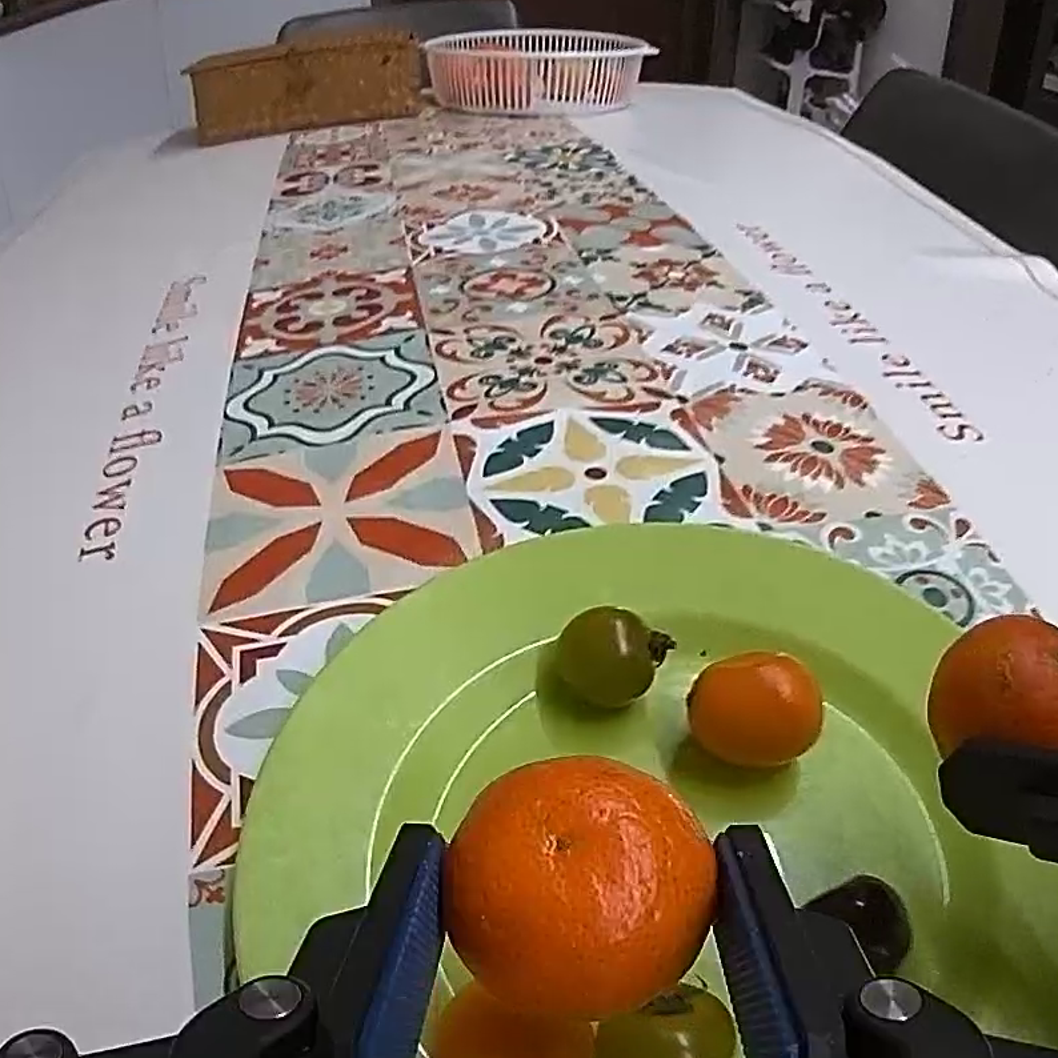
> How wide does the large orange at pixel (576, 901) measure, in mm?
Something like 37 mm.
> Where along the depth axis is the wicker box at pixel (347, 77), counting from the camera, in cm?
Approximately 70.1 cm.
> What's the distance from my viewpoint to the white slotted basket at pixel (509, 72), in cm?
That's 72.5 cm.
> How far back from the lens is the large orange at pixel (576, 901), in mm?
101 mm from the camera.
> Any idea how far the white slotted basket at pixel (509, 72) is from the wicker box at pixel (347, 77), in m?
I get 0.175 m.
